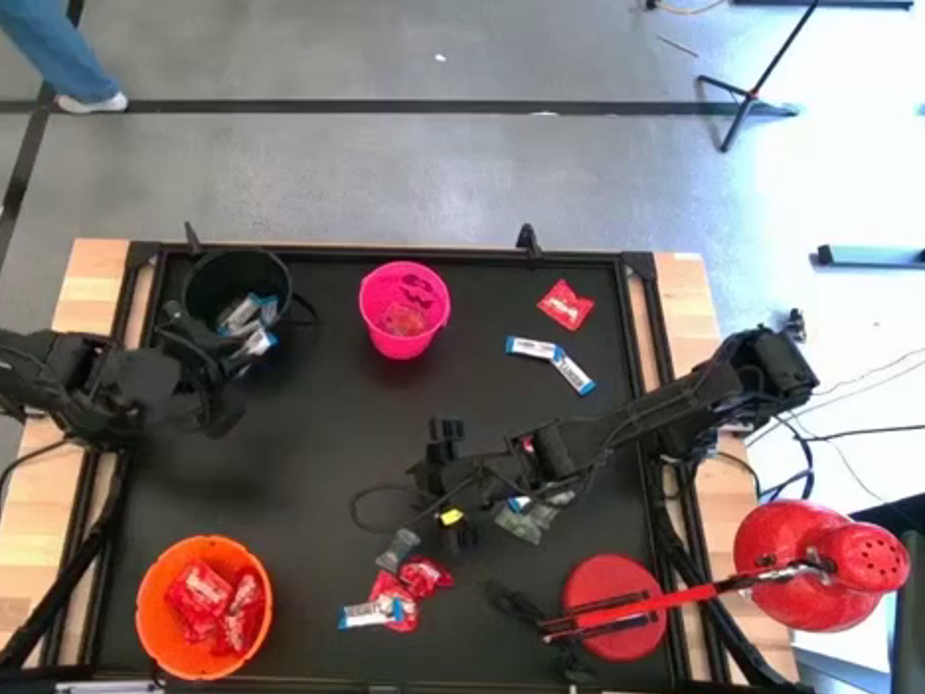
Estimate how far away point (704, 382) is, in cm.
66.2
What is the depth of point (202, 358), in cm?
76.6
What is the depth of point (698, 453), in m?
0.911
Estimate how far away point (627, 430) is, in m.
0.694
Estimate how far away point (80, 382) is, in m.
0.718
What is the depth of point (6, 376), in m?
0.857
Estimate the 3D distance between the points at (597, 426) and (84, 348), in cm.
59.3
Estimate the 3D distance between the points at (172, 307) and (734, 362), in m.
0.691
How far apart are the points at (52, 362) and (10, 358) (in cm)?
5.2
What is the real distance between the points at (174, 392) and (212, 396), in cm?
4.9
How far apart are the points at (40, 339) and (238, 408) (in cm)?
23.8
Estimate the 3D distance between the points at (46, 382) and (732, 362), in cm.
78.2
